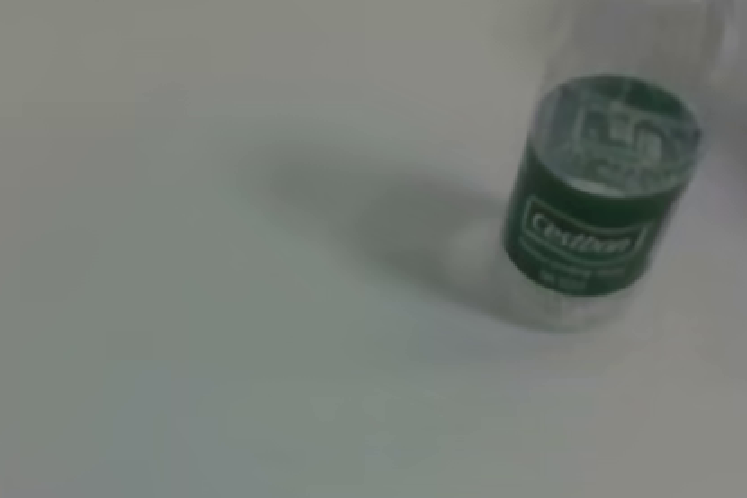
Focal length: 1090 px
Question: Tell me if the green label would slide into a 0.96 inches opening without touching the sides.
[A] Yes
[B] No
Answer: B

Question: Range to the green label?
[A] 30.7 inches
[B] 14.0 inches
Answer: B

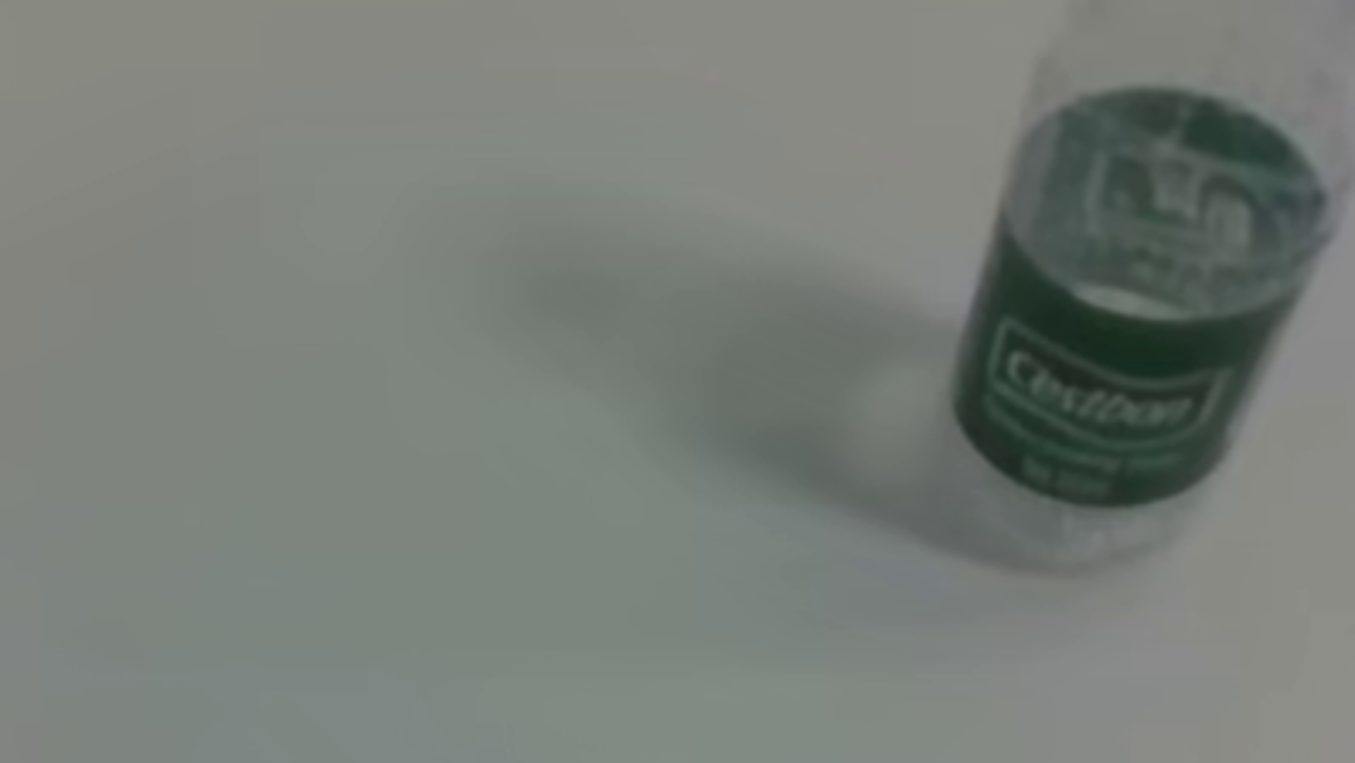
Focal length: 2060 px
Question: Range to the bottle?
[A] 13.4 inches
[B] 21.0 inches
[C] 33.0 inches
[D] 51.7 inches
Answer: A

